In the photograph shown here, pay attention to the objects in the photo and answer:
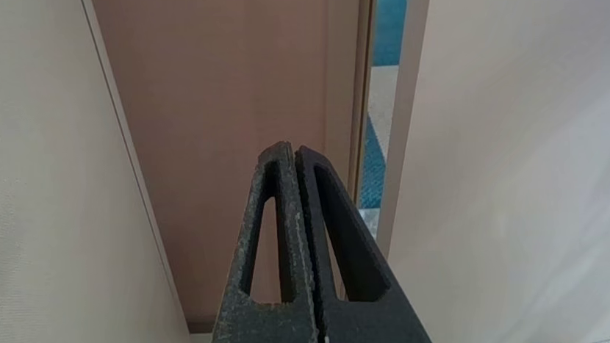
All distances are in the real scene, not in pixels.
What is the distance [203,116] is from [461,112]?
0.426 metres

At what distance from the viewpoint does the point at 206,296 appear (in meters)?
1.098

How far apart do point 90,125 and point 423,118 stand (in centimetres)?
41.2

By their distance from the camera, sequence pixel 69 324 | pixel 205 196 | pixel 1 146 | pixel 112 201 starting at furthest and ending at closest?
pixel 205 196 → pixel 112 201 → pixel 69 324 → pixel 1 146

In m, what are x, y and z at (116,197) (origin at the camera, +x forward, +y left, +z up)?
(0.627, 0.259, -0.036)

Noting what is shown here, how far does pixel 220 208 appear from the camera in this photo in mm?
956

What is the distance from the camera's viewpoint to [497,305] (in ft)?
2.737

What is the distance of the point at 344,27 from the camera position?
0.757 meters

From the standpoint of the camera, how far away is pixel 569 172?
68.6 cm

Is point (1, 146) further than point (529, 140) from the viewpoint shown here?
No

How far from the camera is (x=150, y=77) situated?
2.509 feet

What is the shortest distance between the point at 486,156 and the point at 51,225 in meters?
0.531

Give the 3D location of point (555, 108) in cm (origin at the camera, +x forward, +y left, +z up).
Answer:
(62.3, -30.6, 7.8)

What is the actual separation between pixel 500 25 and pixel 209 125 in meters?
0.481

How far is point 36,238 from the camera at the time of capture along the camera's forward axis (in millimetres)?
404

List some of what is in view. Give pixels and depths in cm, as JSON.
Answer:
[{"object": "door", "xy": [551, 127], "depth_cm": 63.9}]

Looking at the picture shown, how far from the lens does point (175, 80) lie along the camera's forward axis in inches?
30.44

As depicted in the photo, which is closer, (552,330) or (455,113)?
(455,113)
